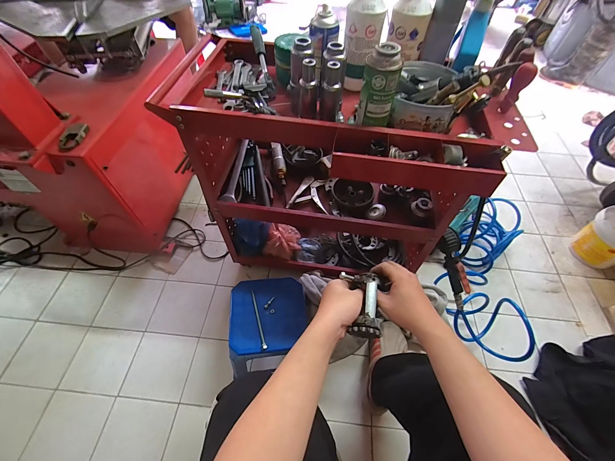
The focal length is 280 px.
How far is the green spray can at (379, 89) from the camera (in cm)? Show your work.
Opposite edges: (388, 41), (370, 126)
True size ≈ 16.2 cm
Size in the image = √((388 − 370)² + (126 − 41)²) = 87 px
Depth = focal length × true size / size in the image = 280 × 16.2 / 87 = 52.1 cm
